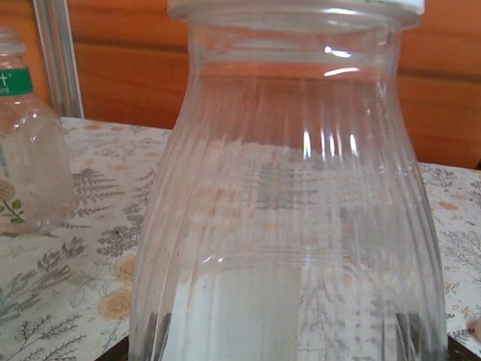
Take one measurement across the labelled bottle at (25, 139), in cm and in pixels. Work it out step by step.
Physical span ~ 14.1 cm
Opposite edges: (25, 57), (25, 231)
Span in the image = 231 - 57 = 174 px
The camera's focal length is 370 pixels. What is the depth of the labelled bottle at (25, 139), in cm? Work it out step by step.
Distance = focal length * physical span / span in the image = 370 * 14.1 / 174 = 30.0 cm
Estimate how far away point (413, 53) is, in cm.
55.4
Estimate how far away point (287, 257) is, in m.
0.07
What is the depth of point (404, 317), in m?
0.07
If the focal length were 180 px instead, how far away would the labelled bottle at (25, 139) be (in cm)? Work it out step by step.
Distance = focal length * physical span / span in the image = 180 * 14.1 / 174 = 14.6 cm
